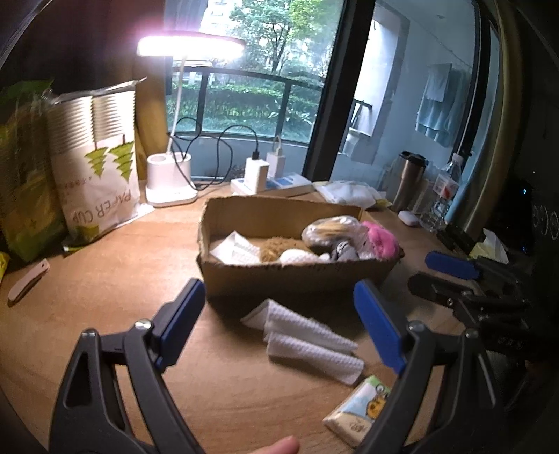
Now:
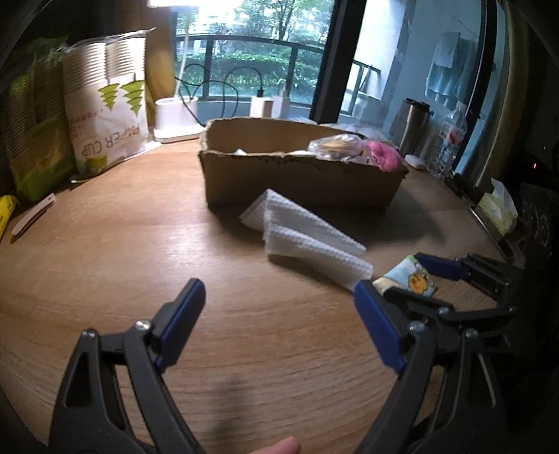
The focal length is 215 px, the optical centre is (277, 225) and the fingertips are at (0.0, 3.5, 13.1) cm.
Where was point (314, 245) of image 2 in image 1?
[312, 351]
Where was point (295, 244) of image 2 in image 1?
[294, 350]
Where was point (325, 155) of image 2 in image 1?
[323, 252]
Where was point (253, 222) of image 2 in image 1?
[254, 324]
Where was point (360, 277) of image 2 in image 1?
[351, 372]
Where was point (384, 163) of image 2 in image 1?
[381, 252]
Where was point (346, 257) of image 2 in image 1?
[341, 358]
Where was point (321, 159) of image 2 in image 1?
[320, 262]
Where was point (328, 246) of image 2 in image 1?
[324, 350]
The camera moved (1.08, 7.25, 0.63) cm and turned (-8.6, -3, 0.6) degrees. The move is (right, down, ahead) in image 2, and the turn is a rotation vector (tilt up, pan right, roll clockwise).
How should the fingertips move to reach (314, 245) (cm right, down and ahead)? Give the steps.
Match in image 1: (312, 351)
Lens distortion: too large to triangulate
Depth ~ 17.9 cm
Right of the camera = (x - centre x) * depth / focal length = (314 - 277) * 17.9 / 215 = 3.1 cm
Down from the camera = (y - centre y) * depth / focal length = (245 - 225) * 17.9 / 215 = 1.7 cm
From the fingertips = (right, down, depth) - fingertips = (3.1, 1.7, 17.9) - (0.0, 3.5, 13.1) = (3.1, -1.8, 4.8) cm
Would closing now pinch that exact spot? no
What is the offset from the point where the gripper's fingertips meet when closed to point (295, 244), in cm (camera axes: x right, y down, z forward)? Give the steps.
Match in image 1: (294, 350)
Lens distortion: too large to triangulate
Depth ~ 18.1 cm
Right of the camera = (x - centre x) * depth / focal length = (295 - 277) * 18.1 / 215 = 1.5 cm
Down from the camera = (y - centre y) * depth / focal length = (244 - 225) * 18.1 / 215 = 1.6 cm
From the fingertips = (right, down, depth) - fingertips = (1.5, 1.6, 18.1) - (0.0, 3.5, 13.1) = (1.5, -1.9, 5.0) cm
Would closing now pinch that exact spot? no
